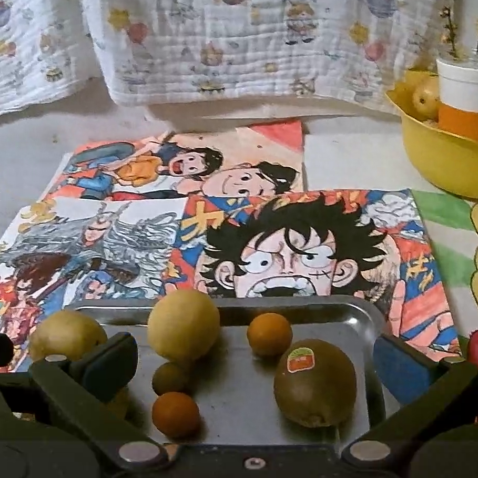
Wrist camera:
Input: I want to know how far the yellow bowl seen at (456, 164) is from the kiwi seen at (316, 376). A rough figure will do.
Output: About 0.28 metres.
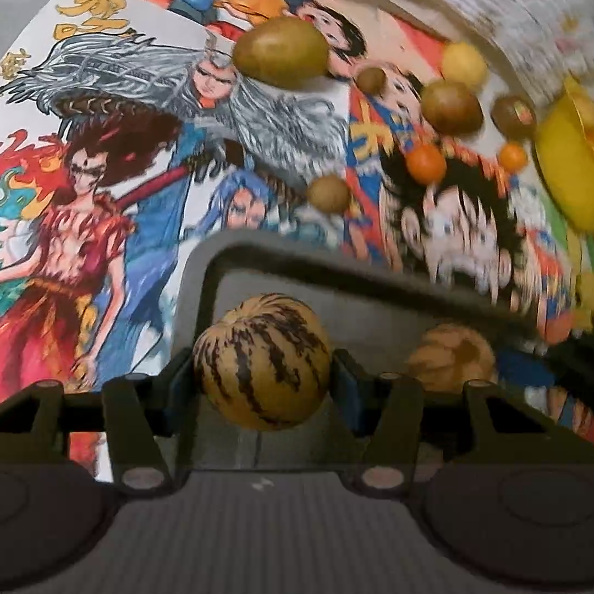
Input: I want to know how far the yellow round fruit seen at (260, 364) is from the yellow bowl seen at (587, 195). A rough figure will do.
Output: About 0.44 metres.
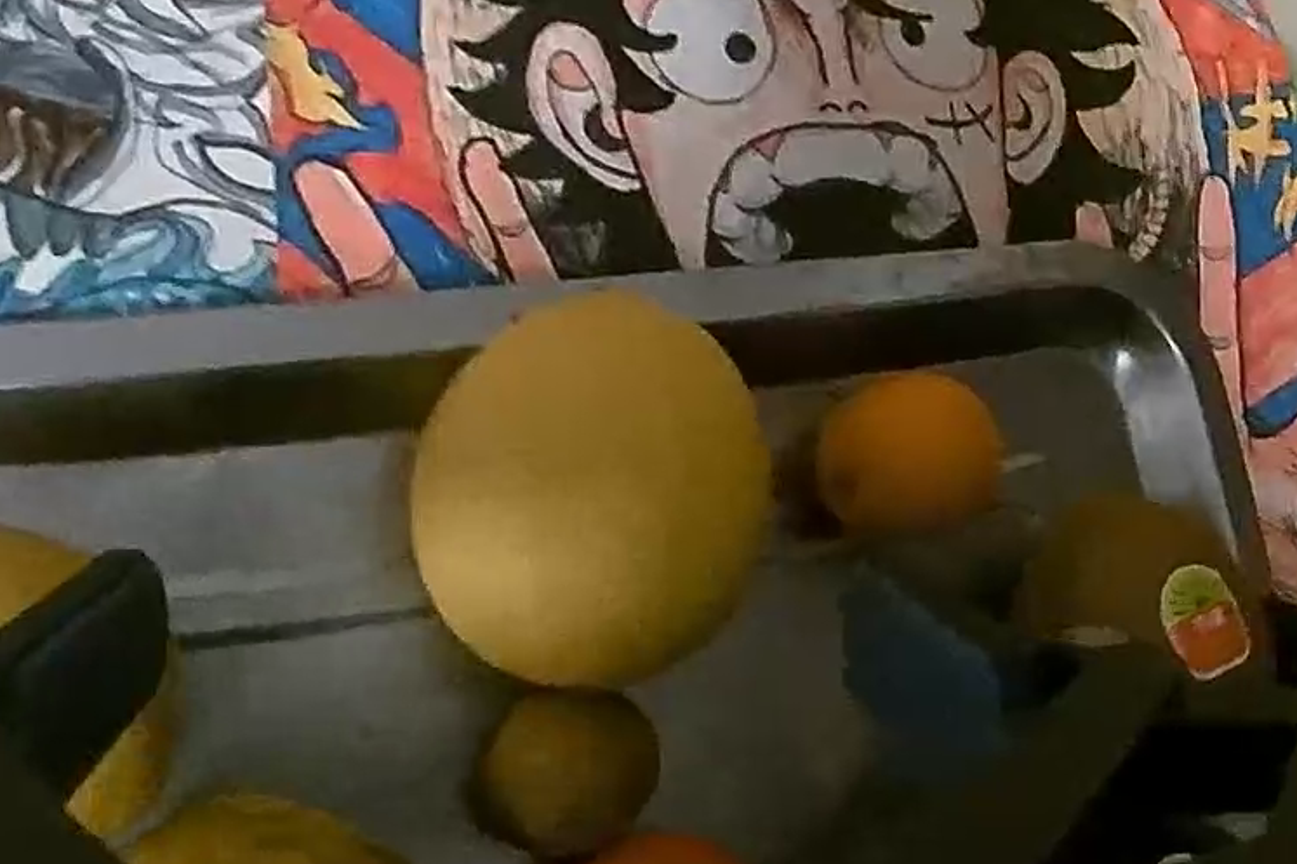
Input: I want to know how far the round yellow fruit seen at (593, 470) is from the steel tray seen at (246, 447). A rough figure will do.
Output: About 0.06 metres.
